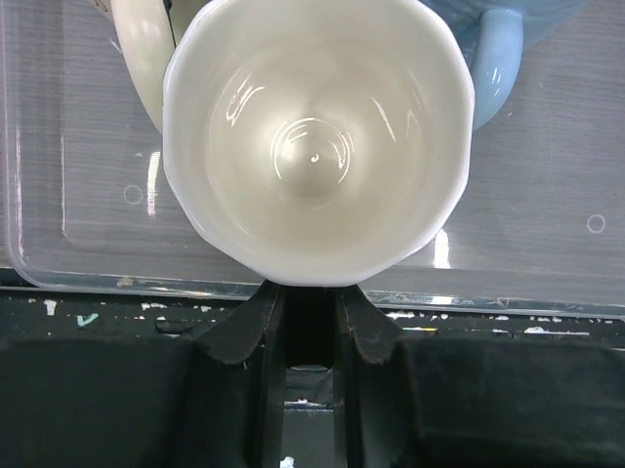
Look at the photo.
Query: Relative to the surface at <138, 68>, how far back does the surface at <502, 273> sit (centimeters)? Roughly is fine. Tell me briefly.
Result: 11 cm behind.
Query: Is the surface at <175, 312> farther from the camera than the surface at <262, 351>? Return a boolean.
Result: true
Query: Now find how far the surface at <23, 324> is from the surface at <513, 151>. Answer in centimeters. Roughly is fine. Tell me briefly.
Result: It's about 29 cm.
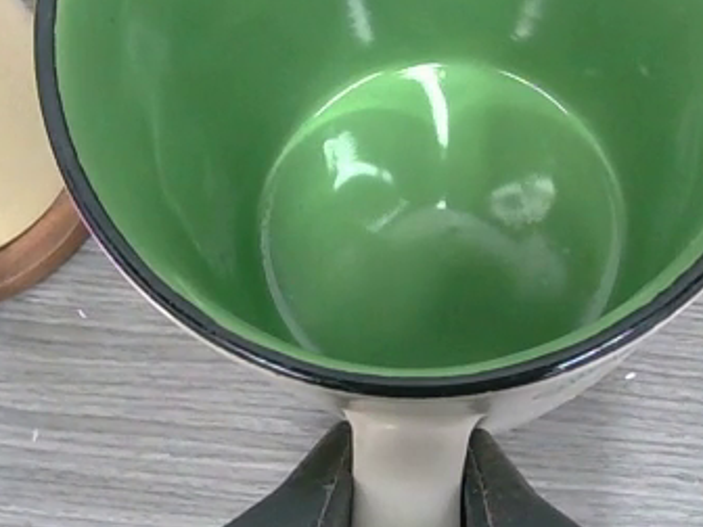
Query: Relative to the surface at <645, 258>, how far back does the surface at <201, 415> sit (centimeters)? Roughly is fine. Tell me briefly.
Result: 8 cm behind.
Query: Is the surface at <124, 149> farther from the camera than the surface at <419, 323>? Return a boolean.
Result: false
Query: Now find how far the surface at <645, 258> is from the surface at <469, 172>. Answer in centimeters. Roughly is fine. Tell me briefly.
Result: It's about 4 cm.
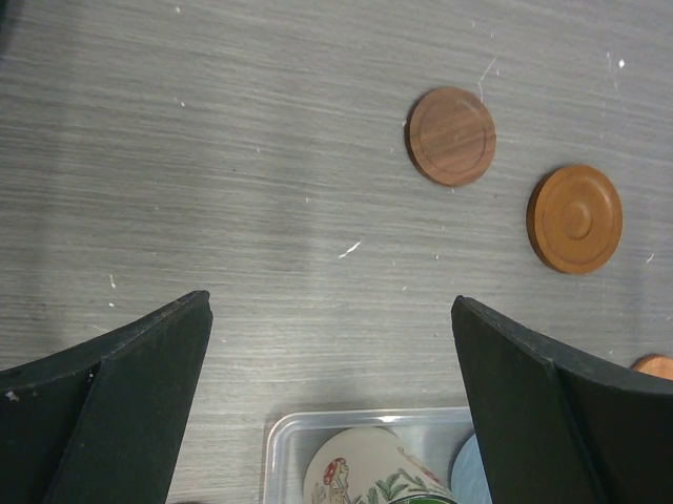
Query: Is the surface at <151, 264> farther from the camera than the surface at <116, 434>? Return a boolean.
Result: true
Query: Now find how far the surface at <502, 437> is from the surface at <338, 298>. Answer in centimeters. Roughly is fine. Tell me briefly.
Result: It's about 25 cm.
